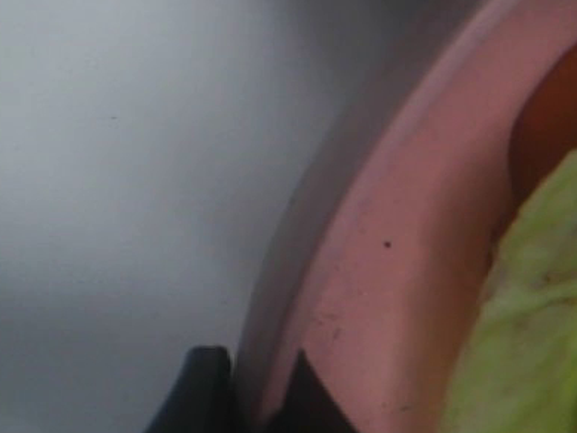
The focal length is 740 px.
Operator: Give me the range from the camera to the surface at <441, 113>.
A: 119 mm
B: 214 mm
Robot: A
Operator: For the log: distance between the surface at <27, 255> and the surface at <153, 390>?
A: 6 mm
B: 62 mm
C: 14 mm
D: 29 mm
Robot: B
Operator: Of the surface at <322, 57> and the surface at <555, 390>, which has the smaller depth?
A: the surface at <555, 390>
B: the surface at <322, 57>
Robot: A
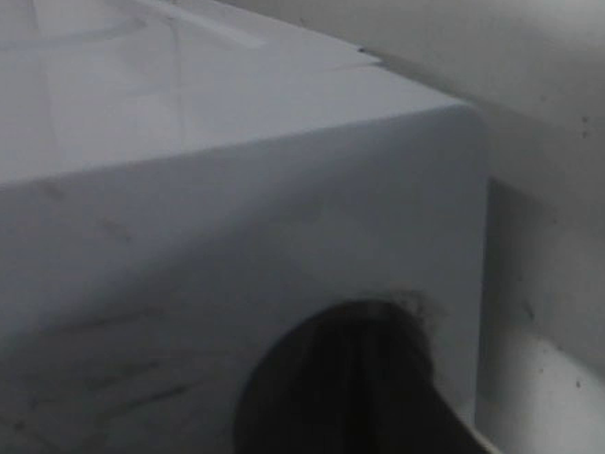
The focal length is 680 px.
Operator: Give me the range from the camera to the surface at <187, 159>.
A: 145 mm
B: 85 mm
C: 50 mm
D: 248 mm
Robot: B
Operator: For the log: distance between the surface at <70, 177> and the surface at <482, 173>?
A: 61 mm
B: 23 mm
C: 38 mm
D: 14 mm
Robot: A
Operator: Of the surface at <11, 115> and the surface at <70, 177>, which has the smaller depth?
A: the surface at <70, 177>
B: the surface at <11, 115>
Robot: A
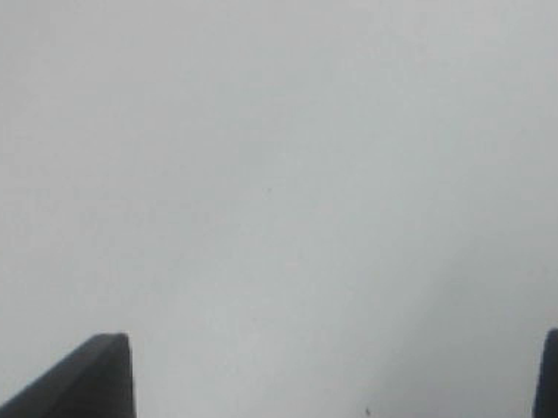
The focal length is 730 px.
Operator: Give me the range from the camera to the surface at <477, 318>.
A: 425 mm
B: 778 mm
C: 232 mm
D: 1424 mm
Robot: C
Operator: For the log: distance between the surface at <252, 355> and the surface at <215, 137>?
A: 79 mm
B: 53 mm
C: 35 mm
Robot: A
Operator: Of the surface at <415, 161> and the surface at <115, 383>, which has the smaller depth?
A: the surface at <115, 383>
B: the surface at <415, 161>
Robot: A
